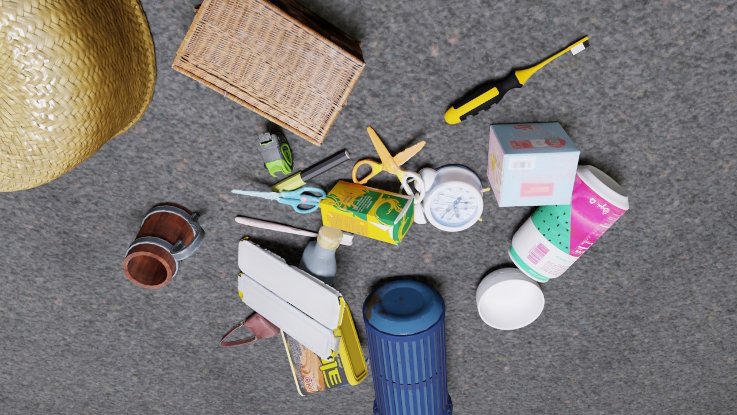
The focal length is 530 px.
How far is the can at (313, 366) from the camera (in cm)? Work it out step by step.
Opposite edges: (344, 303), (366, 376)
True size across the line of sight ≈ 12.5 cm
Apparent size = sqrt((366 - 344)^2 + (376 - 303)^2) = 76 px
Depth = focal length * true size / apparent size = 530 * 12.5 / 76 = 87.2 cm
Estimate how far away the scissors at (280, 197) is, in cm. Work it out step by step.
Opposite edges: (232, 192), (322, 189)
True size across the line of sight ≈ 12.9 cm
Apparent size = sqrt((322 - 232)^2 + (192 - 189)^2) = 90 px
Depth = focal length * true size / apparent size = 530 * 12.9 / 90 = 76.0 cm
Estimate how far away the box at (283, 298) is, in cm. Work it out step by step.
Opposite edges: (237, 265), (339, 337)
True size across the line of sight ≈ 18.9 cm
Apparent size = sqrt((339 - 237)^2 + (337 - 265)^2) = 125 px
Depth = focal length * true size / apparent size = 530 * 18.9 / 125 = 80.1 cm
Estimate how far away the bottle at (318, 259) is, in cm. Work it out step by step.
Opposite edges: (330, 227), (315, 277)
True size across the line of sight ≈ 7.9 cm
Apparent size = sqrt((330 - 315)^2 + (277 - 227)^2) = 52 px
Depth = focal length * true size / apparent size = 530 * 7.9 / 52 = 80.5 cm
